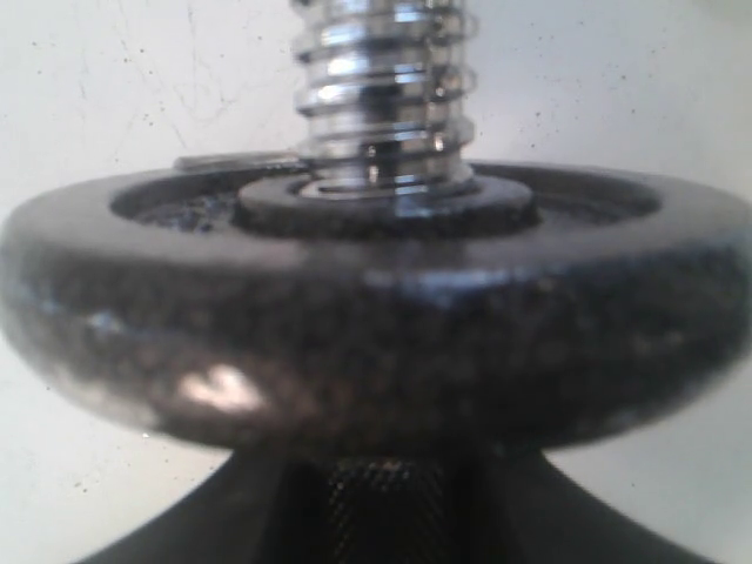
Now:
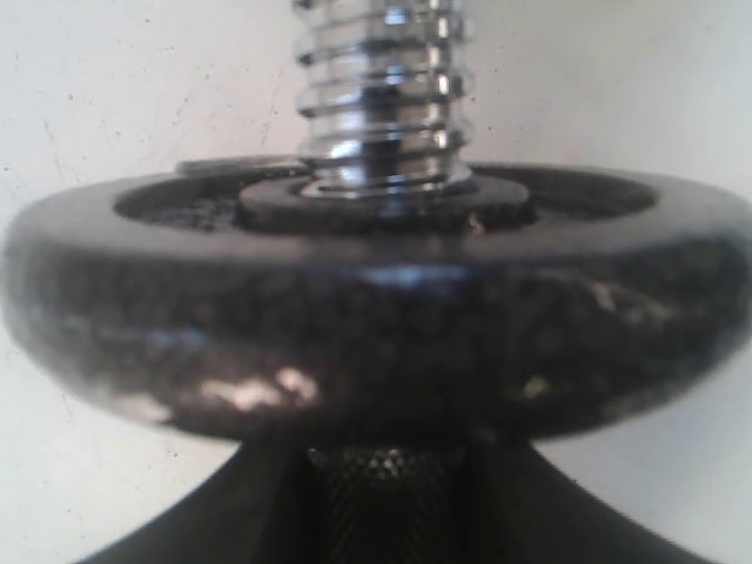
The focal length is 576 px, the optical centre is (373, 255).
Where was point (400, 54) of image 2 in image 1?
moved
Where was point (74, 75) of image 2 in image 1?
out of view
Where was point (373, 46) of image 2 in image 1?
moved
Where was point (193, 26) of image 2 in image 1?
out of view
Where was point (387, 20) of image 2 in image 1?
moved
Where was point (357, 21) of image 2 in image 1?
moved
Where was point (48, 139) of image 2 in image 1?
[190, 28]
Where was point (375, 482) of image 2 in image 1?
moved
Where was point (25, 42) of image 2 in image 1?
out of view
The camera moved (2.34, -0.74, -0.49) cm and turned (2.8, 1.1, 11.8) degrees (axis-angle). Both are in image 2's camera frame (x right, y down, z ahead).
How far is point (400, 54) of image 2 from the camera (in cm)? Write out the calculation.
Match in image 1: it moved, so can't triangulate
Estimated depth ≈ 8.4 cm
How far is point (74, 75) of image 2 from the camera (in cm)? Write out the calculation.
Match in image 1: out of view, so can't triangulate
Estimated depth ≈ 13.6 cm
